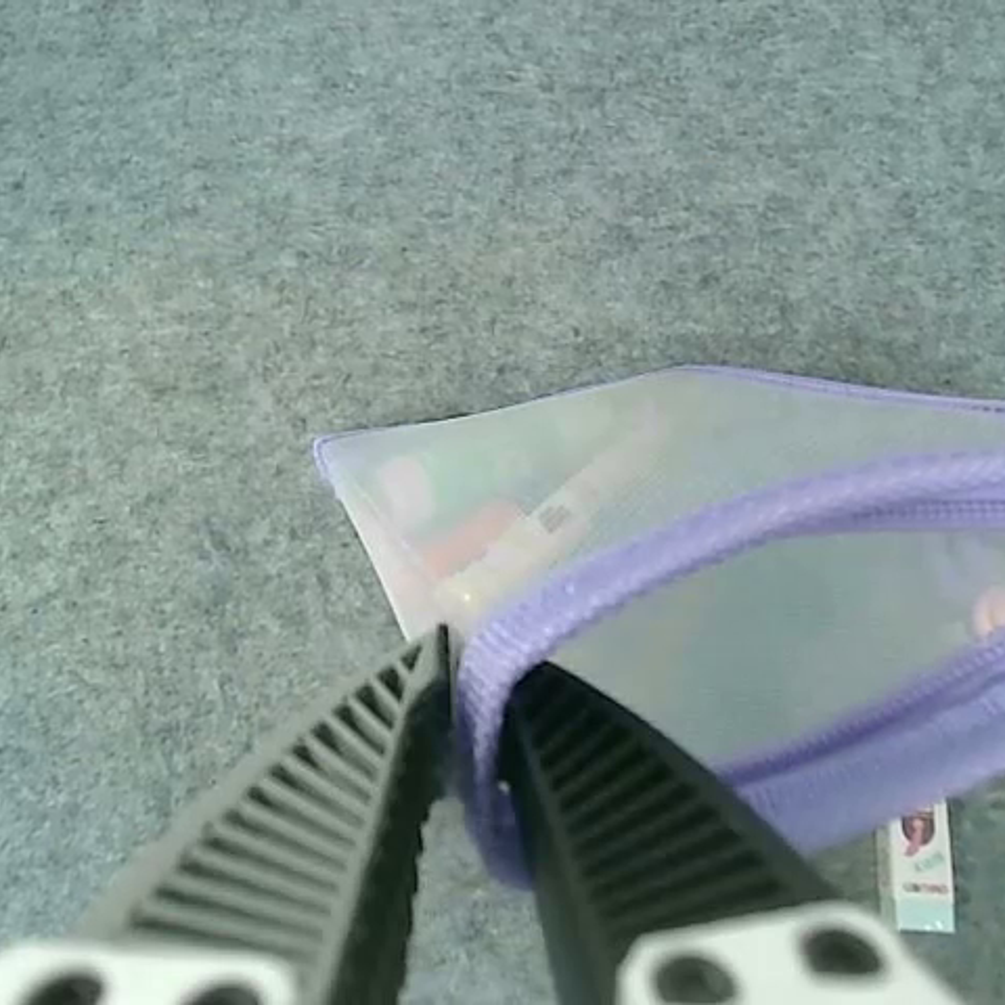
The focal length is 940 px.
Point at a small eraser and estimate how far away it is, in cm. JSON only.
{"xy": [911, 842], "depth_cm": 26.5}
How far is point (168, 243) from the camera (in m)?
0.341
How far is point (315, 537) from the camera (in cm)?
30.6
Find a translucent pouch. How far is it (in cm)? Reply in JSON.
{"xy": [863, 595], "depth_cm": 26.8}
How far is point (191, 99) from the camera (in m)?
0.360
